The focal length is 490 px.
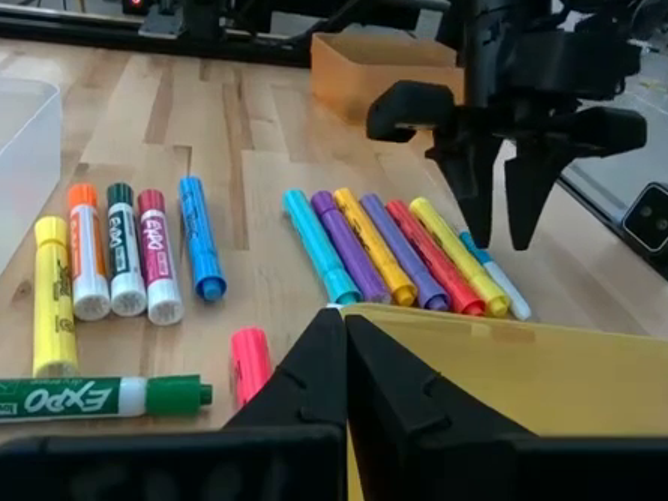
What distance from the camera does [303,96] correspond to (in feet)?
2.01

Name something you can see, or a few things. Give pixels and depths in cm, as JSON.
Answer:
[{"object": "blue cap", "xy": [470, 245], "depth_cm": 35.7}]

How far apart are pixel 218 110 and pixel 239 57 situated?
206mm

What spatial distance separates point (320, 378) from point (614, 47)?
0.29 metres

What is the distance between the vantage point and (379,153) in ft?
1.66

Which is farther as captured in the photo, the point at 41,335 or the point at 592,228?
the point at 592,228

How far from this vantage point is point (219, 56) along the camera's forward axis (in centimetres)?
68.7

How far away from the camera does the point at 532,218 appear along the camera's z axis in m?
0.33

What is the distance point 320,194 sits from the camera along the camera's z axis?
0.38m

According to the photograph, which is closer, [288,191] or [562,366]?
[562,366]

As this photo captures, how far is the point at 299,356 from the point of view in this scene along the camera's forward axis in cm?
8.1

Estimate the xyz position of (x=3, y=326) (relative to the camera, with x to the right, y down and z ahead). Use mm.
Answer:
(-173, 40, 242)

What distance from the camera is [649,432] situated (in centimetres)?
25.5

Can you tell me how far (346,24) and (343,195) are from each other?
0.51m

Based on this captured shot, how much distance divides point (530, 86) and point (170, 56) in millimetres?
529

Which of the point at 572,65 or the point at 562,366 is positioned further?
the point at 572,65

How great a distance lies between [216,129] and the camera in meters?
0.49

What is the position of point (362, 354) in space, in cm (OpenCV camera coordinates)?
(0.5, 1.8, 8.3)
